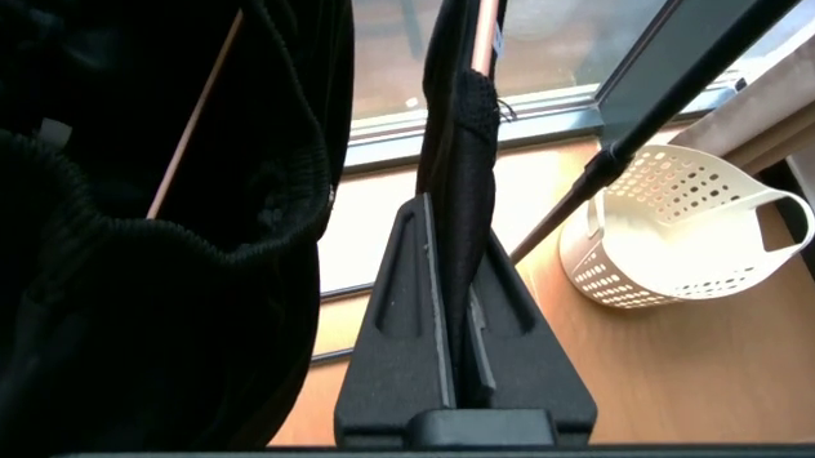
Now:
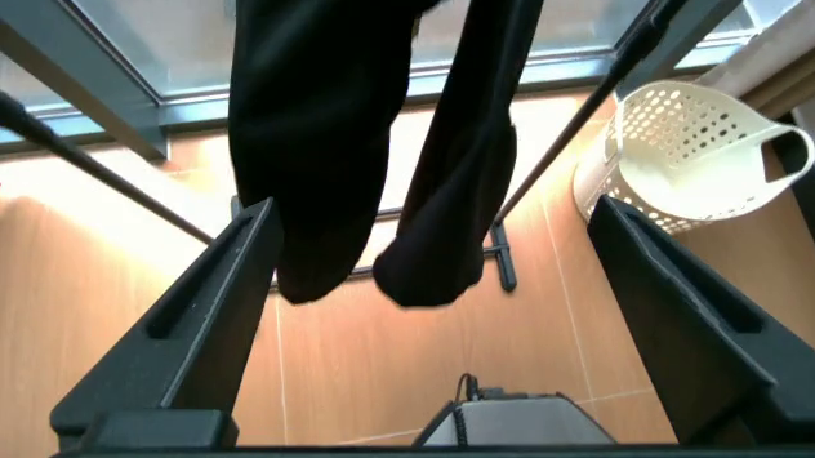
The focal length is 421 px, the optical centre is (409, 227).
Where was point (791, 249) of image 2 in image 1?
[799, 306]
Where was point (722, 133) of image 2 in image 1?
[714, 193]
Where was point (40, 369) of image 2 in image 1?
out of view
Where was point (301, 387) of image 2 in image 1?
out of view
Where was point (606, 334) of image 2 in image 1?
[604, 412]
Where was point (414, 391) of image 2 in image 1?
out of view
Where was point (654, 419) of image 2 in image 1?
out of view
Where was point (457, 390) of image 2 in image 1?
out of view
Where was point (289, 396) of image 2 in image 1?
out of view
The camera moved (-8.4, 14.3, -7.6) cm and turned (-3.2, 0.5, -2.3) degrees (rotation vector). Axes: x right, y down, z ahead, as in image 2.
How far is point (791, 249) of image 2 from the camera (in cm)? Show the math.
In image 1: (799, 306)
Lens distortion: small
Without the rotation = (799, 306) rotated by (3.2, -0.5, 2.3) degrees = (786, 297)
Parallax in y = 297 − 249 = 48 px
Pixels from centre = 297 − 227 = 70 px
Depth = (focal length × move down − pixels from centre × move ahead) / parallax = (421 × 14.3 − 70 × (-7.6)) / 48 = (6020.3 − (-532)) / 48 = 6552.3 / 48 = 136.5 cm
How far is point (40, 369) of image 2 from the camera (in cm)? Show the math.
In image 1: out of view, so can't triangulate
Depth by eye ≈ 109.9 cm
